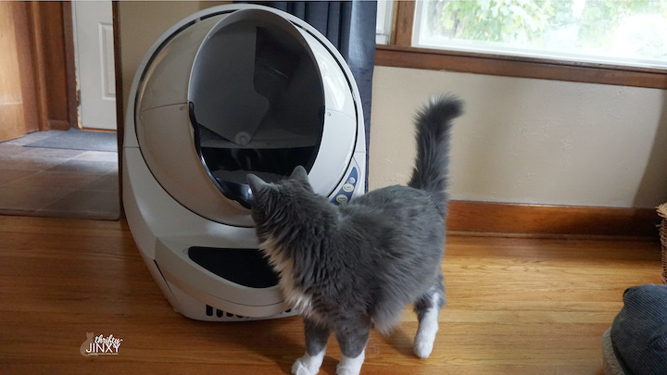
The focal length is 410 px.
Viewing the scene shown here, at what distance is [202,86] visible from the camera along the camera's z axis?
1.19 metres

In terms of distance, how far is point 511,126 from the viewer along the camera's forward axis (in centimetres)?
173

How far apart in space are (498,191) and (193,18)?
139 cm

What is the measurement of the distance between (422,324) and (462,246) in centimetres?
73

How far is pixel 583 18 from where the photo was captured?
178 cm

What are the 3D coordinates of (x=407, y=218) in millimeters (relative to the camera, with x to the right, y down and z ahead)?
(155, 64, 862)

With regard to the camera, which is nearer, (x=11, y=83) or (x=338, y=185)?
(x=338, y=185)

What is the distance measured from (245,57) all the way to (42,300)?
0.87 m

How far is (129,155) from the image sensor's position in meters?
0.98

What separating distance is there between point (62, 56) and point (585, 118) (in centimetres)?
361

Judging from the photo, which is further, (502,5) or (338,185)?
(502,5)

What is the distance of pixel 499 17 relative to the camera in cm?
173

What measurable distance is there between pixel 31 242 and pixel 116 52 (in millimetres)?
755

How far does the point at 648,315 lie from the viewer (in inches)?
33.7

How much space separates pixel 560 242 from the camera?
1.81m

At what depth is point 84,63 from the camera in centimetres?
316

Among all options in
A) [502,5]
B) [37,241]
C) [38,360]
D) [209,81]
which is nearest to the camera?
[38,360]

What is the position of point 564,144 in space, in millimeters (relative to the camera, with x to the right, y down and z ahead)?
(1003, -185, 1781)

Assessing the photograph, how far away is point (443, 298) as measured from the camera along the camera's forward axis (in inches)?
41.9

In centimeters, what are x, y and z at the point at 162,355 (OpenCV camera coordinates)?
(-39, 38, 93)

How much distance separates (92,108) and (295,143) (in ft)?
9.16

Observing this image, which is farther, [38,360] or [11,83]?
[11,83]

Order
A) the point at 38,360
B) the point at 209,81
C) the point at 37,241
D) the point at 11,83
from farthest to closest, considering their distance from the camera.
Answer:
1. the point at 11,83
2. the point at 37,241
3. the point at 209,81
4. the point at 38,360
